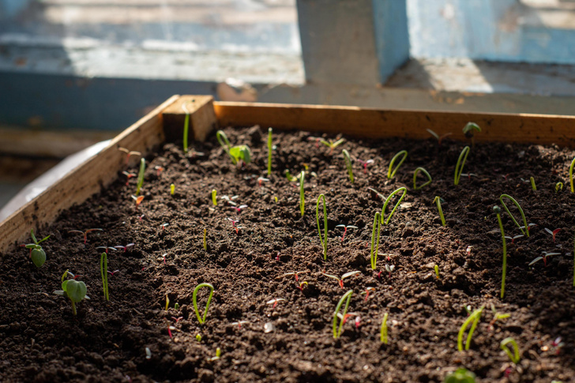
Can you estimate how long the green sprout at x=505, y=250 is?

~5.2 centimeters

